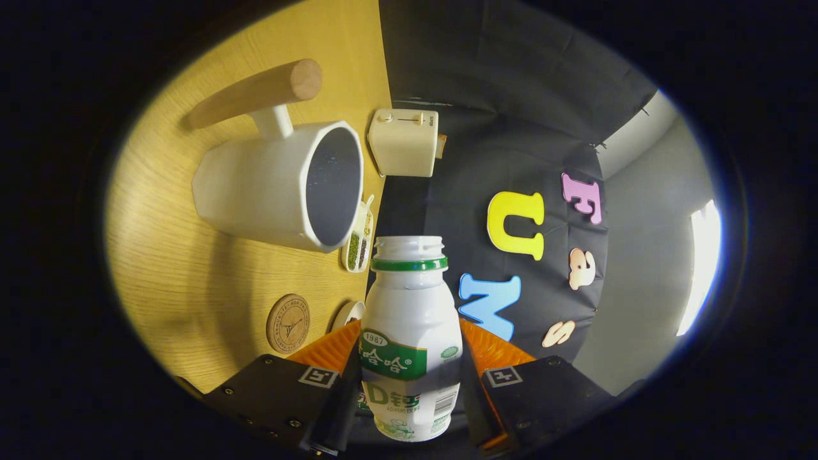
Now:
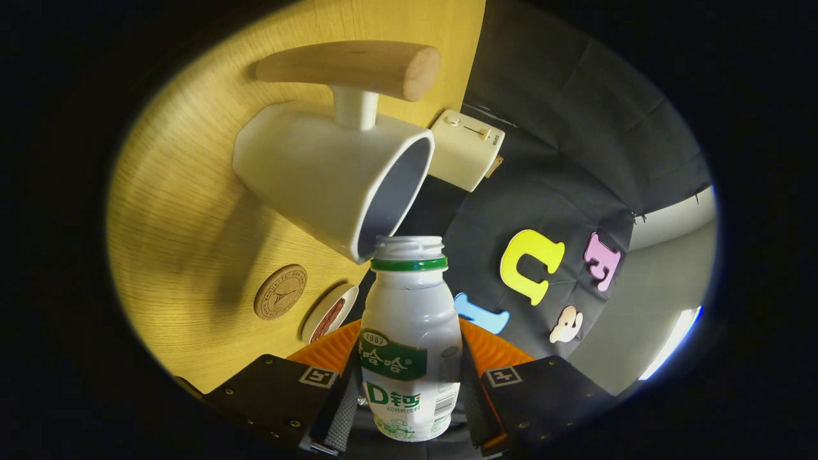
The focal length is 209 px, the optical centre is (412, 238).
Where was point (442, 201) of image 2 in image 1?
[409, 196]
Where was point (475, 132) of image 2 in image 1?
[410, 120]
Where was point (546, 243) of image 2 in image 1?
[522, 199]
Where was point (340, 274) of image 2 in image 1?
[340, 294]
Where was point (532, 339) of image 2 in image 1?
[554, 293]
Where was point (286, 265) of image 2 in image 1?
[282, 296]
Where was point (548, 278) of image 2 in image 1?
[540, 229]
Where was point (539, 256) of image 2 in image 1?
[521, 213]
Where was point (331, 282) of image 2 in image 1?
[335, 305]
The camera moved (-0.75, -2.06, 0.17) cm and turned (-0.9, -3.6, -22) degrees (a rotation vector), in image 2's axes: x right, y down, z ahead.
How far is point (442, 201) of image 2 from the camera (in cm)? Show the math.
In image 1: (409, 196)
Lens distortion: small
With the camera's turn undone = (409, 196) rotated by (0.9, 3.6, 22) degrees = (439, 197)
Shift in y = 197 - 201 = -4 px, too small to triangulate
Depth ~ 73.1 cm
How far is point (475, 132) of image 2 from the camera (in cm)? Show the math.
In image 1: (410, 120)
Lens distortion: too large to triangulate
Depth ~ 37.4 cm
